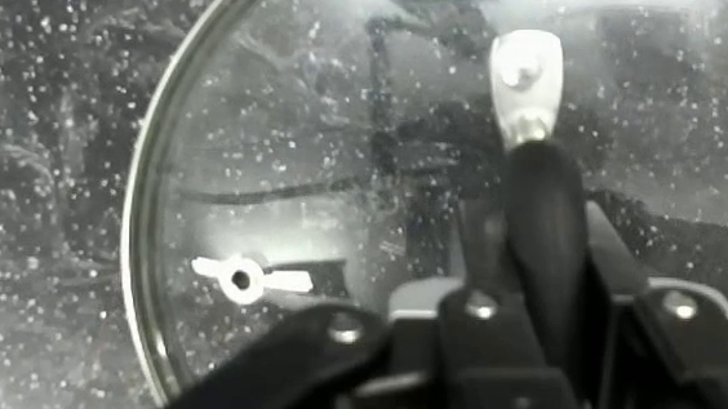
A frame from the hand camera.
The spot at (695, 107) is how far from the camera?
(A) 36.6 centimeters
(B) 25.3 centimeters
(B)
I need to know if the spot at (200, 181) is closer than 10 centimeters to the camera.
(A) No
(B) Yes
(A)
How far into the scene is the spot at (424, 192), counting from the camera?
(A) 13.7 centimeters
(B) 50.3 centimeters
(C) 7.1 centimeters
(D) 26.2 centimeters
(D)
